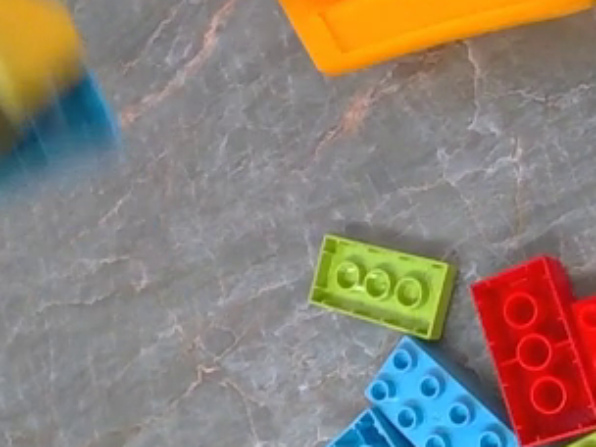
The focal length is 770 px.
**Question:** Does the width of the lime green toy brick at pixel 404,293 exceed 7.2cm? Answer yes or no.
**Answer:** No

